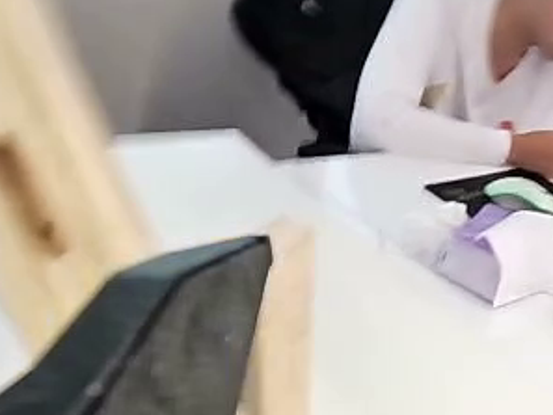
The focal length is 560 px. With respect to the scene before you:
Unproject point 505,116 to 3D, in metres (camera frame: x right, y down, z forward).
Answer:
(0.466, -0.192, 1.105)

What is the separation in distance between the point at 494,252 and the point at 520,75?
2.133 feet

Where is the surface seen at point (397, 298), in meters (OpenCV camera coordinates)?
(0.126, 0.097, 0.586)

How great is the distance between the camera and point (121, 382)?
0.063 meters

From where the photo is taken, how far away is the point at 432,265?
649 mm

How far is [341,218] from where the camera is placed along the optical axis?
726 millimetres

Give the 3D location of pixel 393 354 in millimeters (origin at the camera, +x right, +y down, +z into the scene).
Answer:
(106, 136, 507)

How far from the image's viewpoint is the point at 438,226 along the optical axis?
2.152ft

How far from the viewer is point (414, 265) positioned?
2.116ft

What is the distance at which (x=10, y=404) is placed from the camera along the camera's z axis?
61 millimetres

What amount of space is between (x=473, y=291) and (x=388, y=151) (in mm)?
405

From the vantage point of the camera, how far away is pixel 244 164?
826mm

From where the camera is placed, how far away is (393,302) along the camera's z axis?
0.578 metres

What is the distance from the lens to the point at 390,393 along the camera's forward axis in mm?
463
